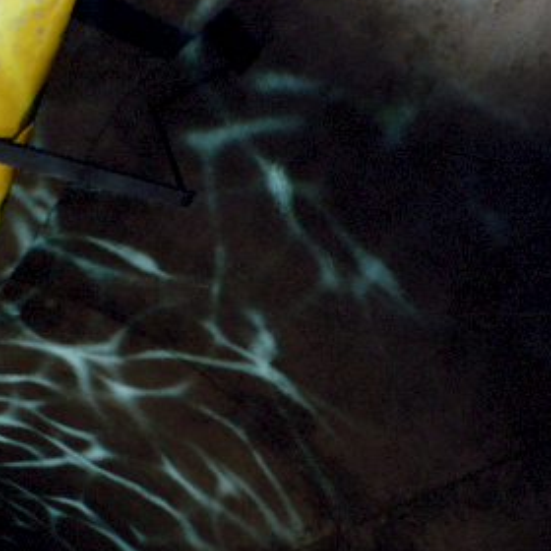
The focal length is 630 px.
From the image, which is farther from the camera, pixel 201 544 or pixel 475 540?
pixel 201 544

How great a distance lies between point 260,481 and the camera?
3.88m

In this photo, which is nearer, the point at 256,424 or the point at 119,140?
the point at 119,140

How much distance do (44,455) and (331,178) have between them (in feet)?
10.1

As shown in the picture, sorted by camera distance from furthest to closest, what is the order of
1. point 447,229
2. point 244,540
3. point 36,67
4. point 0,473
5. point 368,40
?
point 0,473 → point 244,540 → point 447,229 → point 368,40 → point 36,67

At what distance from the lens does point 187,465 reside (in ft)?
13.5

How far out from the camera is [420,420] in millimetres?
3210

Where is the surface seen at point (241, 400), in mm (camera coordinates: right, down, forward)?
(-205, 760, 3681)

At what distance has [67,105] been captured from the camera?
2.34 m

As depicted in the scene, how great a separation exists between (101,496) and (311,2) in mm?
3727

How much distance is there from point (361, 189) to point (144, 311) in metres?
1.33

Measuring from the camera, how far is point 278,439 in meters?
3.70

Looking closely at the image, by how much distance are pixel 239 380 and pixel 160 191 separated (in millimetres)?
1600

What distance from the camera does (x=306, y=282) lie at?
10.3ft

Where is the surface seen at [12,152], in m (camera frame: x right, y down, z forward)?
(-0.76, -0.33, 1.93)

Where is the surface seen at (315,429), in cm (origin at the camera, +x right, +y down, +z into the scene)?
(23, 91, 355)

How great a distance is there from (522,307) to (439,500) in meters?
1.10

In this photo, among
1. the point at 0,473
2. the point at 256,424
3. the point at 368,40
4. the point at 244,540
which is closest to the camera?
the point at 368,40

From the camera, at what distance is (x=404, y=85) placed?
2.66 metres

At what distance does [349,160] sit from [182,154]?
70 centimetres

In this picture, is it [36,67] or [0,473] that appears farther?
[0,473]

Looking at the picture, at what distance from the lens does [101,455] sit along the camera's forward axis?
434 cm

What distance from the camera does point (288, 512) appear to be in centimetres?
382
